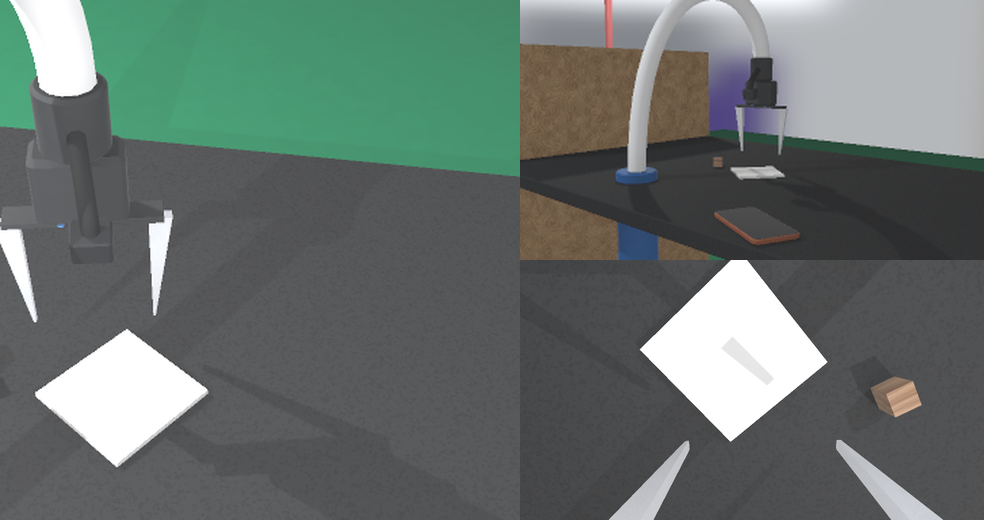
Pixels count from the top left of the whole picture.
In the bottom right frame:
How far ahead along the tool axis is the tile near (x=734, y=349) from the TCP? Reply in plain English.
Measured along the approach axis, the fingertips are short of the tile near (x=734, y=349) by 0.035 meters.
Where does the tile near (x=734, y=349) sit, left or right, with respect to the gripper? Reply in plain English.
In the photo, the tile near (x=734, y=349) is found to the left of the gripper.
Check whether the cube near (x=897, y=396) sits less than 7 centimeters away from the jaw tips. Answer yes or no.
No.
